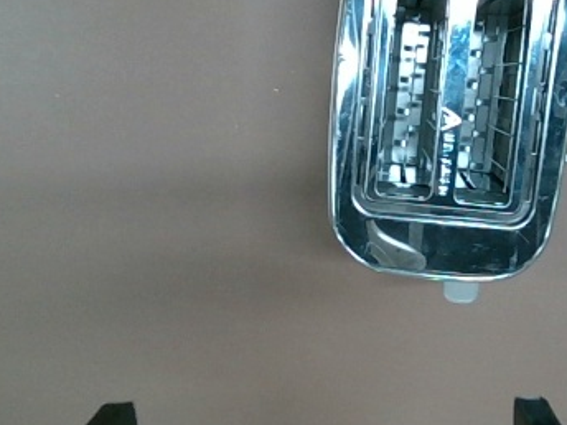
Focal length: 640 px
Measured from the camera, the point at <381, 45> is 40cm away.
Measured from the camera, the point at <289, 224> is 62cm away.
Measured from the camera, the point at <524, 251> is 41cm away.
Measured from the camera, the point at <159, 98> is 61cm away.
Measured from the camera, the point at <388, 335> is 62cm away.
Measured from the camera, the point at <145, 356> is 67cm away.
